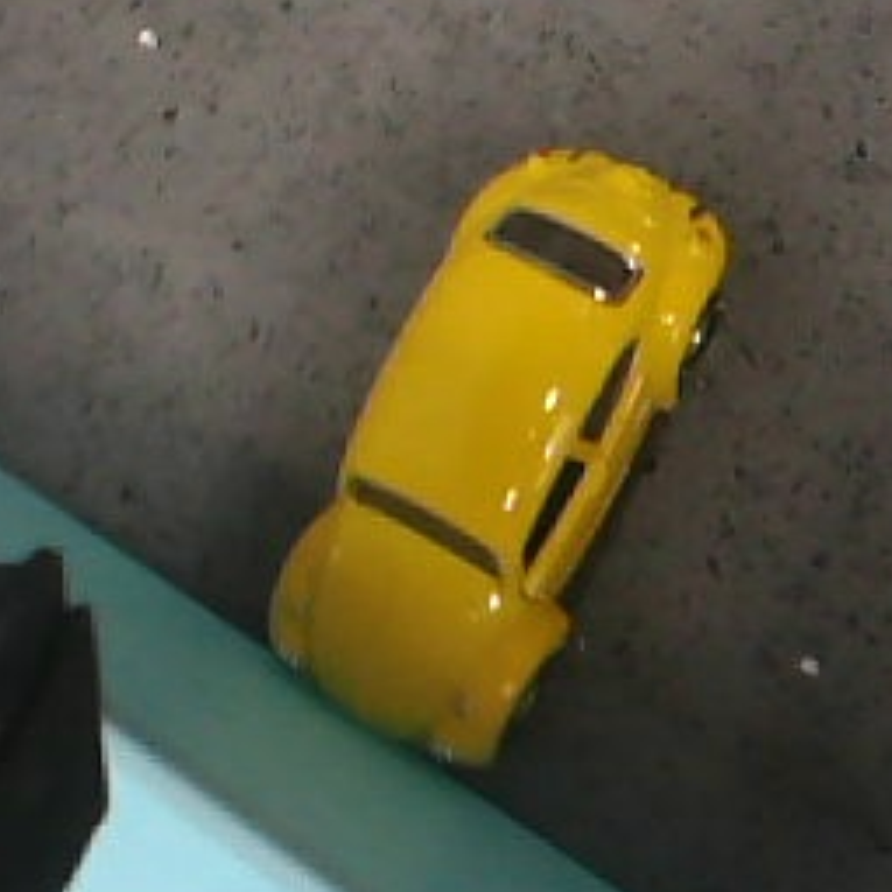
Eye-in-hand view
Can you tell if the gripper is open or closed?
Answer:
Can't tell from this view
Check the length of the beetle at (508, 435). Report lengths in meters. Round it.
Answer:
About 0.11 m.
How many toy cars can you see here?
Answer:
Just one
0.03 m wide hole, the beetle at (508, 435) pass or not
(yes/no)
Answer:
No
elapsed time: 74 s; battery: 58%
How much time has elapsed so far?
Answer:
74 s
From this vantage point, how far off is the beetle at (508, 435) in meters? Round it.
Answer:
0.27 m or so.
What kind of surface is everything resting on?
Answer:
A speckled grey surface
